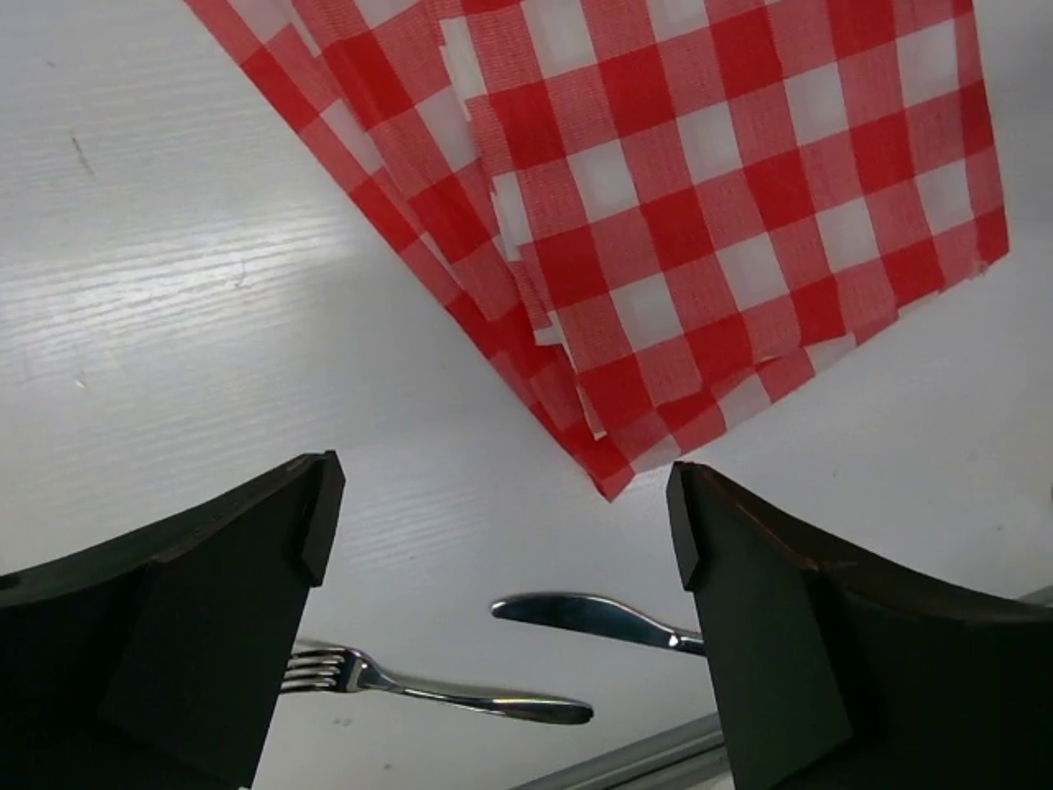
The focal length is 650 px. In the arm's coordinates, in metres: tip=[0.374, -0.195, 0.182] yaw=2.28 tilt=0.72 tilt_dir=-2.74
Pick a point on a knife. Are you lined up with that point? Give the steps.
Knife: at (583, 613)
Where the gripper would land if it went straight down: (428, 368)
Gap right in the picture ≈ 0.082 m
Gap up in the picture ≈ -0.142 m
Picture right, in the arm's axes = (cos(yaw), sin(yaw)) = (cos(2.28), sin(2.28)) = (-0.651, 0.759)
Picture up, in the arm's axes = (-sin(yaw), cos(yaw)) = (-0.759, -0.651)
Move = gap right × picture right + gap up × picture up = 0.082 × (-0.651, 0.759) + (-0.142) × (-0.759, -0.651) = (0.054, 0.155) m
Target = tip + move = (0.374, -0.195) + (0.054, 0.155) = (0.428, -0.040) m
Length of the move = √(0.054² + 0.155²) = 0.164 m
Lined up (within 0.02 m)? 0.164 ≥ 0.02, so no
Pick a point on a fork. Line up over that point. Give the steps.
Fork: at (334, 667)
Where the gripper would land if it went straight down: (428, 368)
Gap right in the picture ≈ -0.052 m
Gap up in the picture ≈ -0.156 m
Picture right, in the arm's axes = (cos(yaw), sin(yaw)) = (cos(2.28), sin(2.28)) = (-0.651, 0.759)
Picture up, in the arm's axes = (-sin(yaw), cos(yaw)) = (-0.759, -0.651)
Move = gap right × picture right + gap up × picture up = -0.052 × (-0.651, 0.759) + (-0.156) × (-0.759, -0.651) = (0.152, 0.062) m
Target = tip + move = (0.374, -0.195) + (0.152, 0.062) = (0.526, -0.133) m
Length of the move = √(0.152² + 0.062²) = 0.164 m
Lined up to begin with (within 0.02 m)? 0.164 ≥ 0.02, so no
